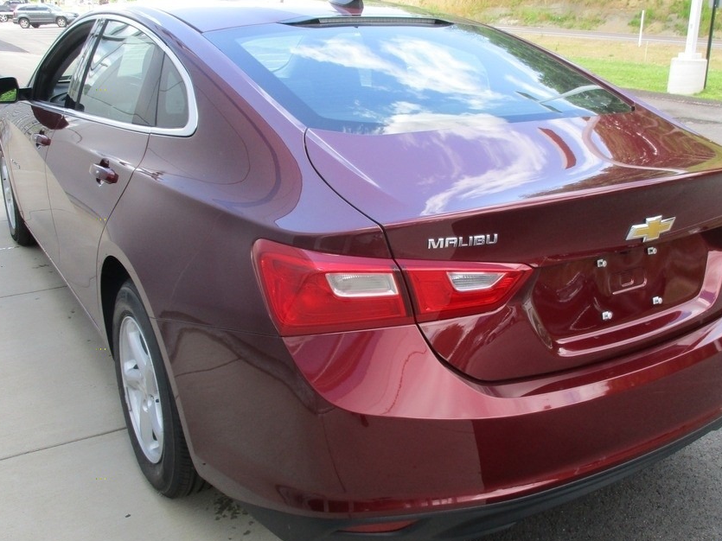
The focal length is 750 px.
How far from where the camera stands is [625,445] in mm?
1921

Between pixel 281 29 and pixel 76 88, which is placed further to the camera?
pixel 76 88

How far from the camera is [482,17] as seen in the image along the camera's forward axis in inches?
1988

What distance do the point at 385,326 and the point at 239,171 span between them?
2.07 feet

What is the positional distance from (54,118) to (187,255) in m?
1.86

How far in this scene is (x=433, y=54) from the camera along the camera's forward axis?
2685 mm

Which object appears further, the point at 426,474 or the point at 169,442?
the point at 169,442

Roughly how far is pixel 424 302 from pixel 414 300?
25 millimetres

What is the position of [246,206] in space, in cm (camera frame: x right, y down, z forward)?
(-29, -16, 190)

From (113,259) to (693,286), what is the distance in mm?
1868

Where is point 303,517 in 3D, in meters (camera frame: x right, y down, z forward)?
(-0.14, 0.59, 1.81)

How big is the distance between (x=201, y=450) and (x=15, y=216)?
362cm

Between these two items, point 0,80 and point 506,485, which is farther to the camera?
point 0,80

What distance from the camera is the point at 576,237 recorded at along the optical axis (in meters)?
1.81

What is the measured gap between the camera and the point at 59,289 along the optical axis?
14.8 feet

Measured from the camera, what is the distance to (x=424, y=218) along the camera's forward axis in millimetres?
1691

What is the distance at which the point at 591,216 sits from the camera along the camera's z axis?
1.82 meters

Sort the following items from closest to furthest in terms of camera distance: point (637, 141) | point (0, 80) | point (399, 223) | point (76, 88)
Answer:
point (399, 223) < point (637, 141) < point (76, 88) < point (0, 80)

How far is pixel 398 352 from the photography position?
1.69 m

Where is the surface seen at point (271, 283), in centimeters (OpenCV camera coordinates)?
(-21, 3, 176)

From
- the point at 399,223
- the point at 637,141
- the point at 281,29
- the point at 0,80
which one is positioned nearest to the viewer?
the point at 399,223

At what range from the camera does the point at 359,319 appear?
66.7 inches

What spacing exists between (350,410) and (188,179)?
88 centimetres
